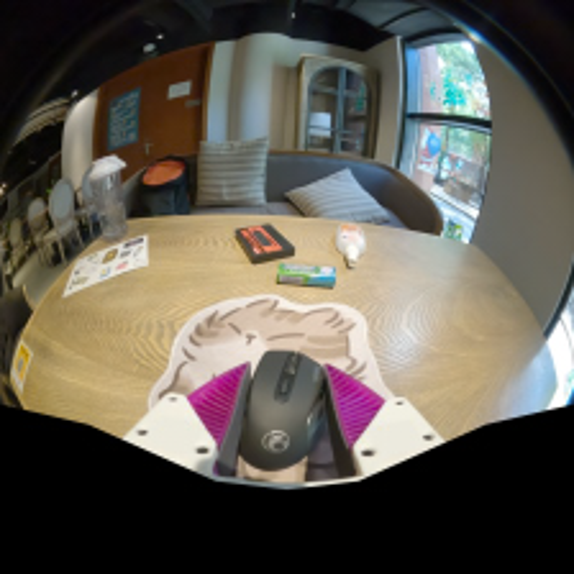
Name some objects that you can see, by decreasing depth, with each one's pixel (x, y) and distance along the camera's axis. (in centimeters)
striped pillow: [231, 172]; 116.8 cm
striped pillow: [334, 196]; 115.0 cm
gray sofa: [411, 208]; 112.9 cm
black bag: [162, 185]; 102.2 cm
white bottle: [352, 244]; 40.7 cm
black and red cassette: [257, 242]; 40.4 cm
white sticker sheet: [129, 254]; 38.8 cm
green and blue box: [285, 272]; 33.0 cm
cat-shaped mouse pad: [229, 334]; 25.3 cm

